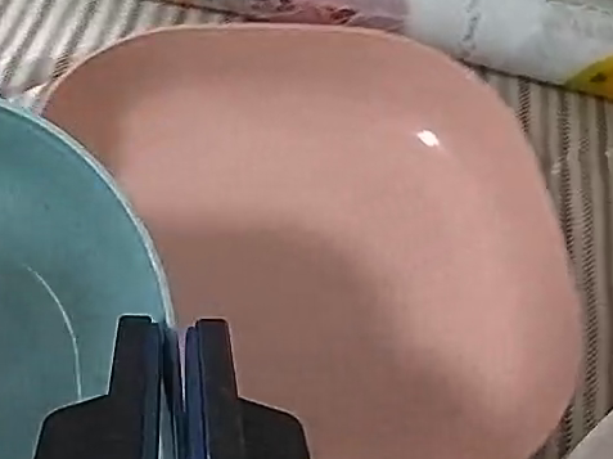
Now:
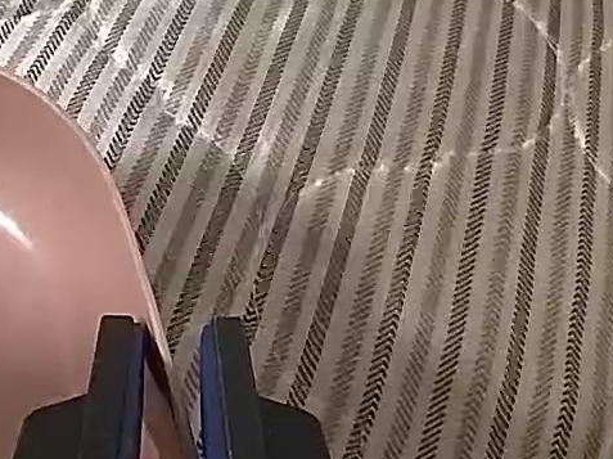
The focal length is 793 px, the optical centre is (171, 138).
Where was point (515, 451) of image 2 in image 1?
out of view
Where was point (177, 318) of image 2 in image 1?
out of view
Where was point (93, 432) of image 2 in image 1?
on the gripper
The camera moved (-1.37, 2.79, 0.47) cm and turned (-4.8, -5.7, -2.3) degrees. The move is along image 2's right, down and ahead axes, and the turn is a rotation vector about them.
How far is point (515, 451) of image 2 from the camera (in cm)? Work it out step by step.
Match in image 1: out of view, so can't triangulate
Estimated depth ≈ 15.8 cm
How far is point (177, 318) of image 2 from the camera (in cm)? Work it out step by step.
Match in image 1: out of view, so can't triangulate
Estimated depth ≈ 18.0 cm
